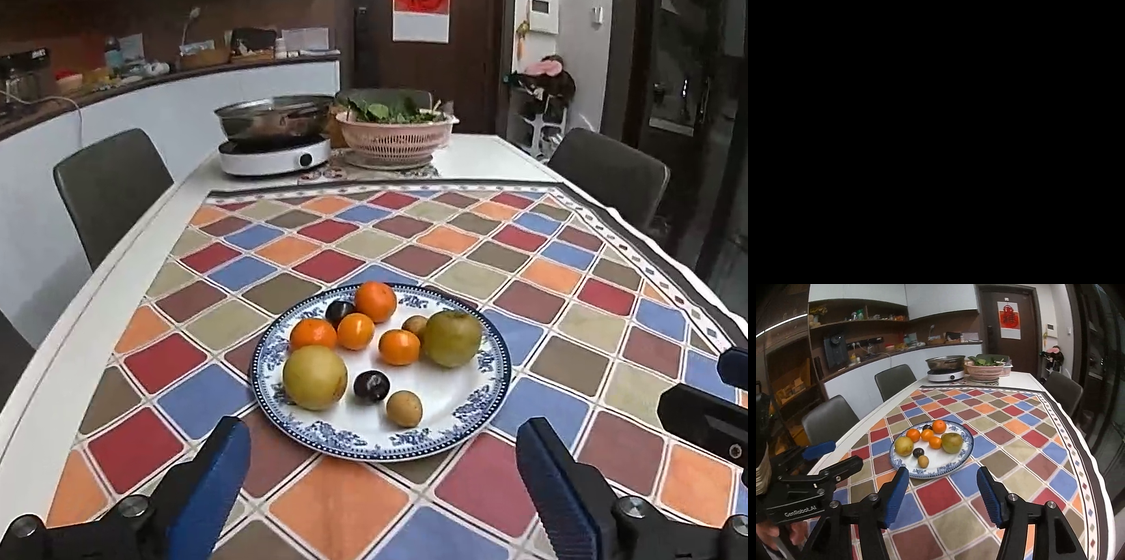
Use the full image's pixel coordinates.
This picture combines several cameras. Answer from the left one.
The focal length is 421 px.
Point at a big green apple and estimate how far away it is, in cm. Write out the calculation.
Position in the image: (452, 338)
Opposite edges: (422, 326), (478, 350)
Size in the image = √((478 - 422)² + (350 - 326)²) = 61 px
Real size ≈ 4.9 cm
Depth = focal length × real size / size in the image = 421 × 4.9 / 61 = 33.8 cm
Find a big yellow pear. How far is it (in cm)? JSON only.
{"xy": [315, 376], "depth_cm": 29.3}
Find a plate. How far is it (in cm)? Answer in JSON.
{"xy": [484, 389], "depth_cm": 32.2}
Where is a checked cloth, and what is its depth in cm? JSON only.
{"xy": [442, 537], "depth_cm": 23.1}
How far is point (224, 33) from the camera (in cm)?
170.2
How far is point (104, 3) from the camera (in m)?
1.278
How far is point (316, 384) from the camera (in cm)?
29.2
